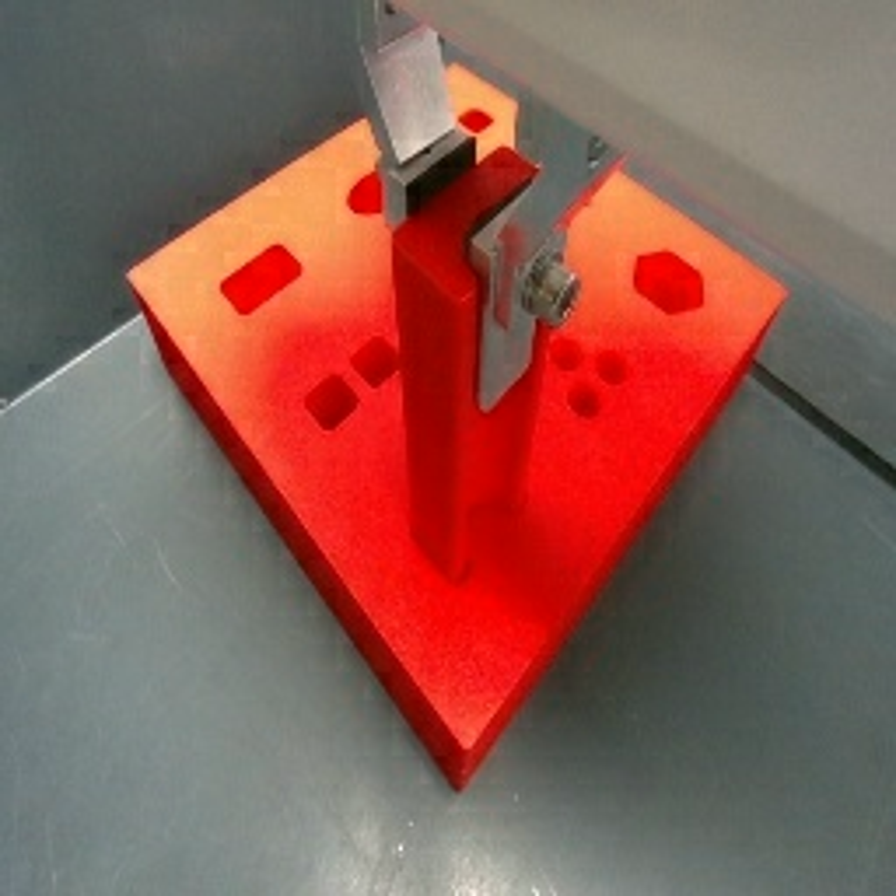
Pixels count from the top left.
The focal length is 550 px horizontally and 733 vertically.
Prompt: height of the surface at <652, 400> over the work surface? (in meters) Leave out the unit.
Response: 0.049

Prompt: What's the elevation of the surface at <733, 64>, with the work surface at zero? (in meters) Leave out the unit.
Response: 0.200

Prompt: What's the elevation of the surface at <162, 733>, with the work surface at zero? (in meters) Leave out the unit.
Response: 0.000

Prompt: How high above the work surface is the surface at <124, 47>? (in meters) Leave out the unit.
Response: 0.091

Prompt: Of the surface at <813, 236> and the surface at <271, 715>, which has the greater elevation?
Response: surface at <813, 236>

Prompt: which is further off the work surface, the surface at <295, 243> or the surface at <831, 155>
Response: surface at <831, 155>

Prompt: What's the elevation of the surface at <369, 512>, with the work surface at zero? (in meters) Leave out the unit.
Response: 0.049

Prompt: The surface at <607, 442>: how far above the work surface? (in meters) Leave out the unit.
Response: 0.049

